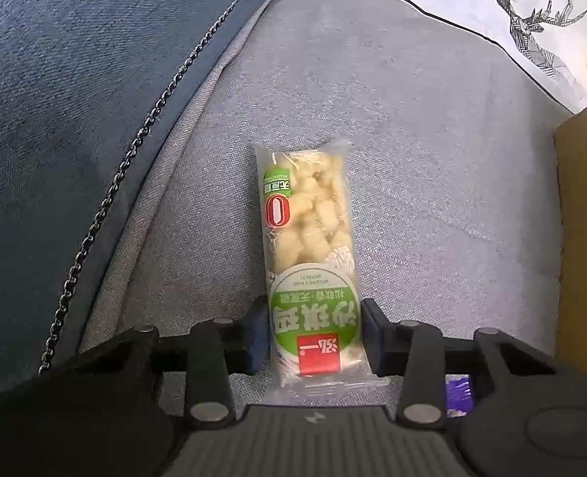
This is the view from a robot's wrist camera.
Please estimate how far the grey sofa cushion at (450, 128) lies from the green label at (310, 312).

about 17.8 cm

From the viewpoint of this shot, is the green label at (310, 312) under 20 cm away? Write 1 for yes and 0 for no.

1

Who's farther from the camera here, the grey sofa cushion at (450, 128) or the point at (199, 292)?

the grey sofa cushion at (450, 128)

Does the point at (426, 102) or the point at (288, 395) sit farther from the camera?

the point at (426, 102)

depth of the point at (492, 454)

about 4.6 cm

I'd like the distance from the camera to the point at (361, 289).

about 19.0 cm

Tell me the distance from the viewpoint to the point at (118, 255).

about 16.3 cm

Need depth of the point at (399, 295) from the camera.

about 19.2 cm

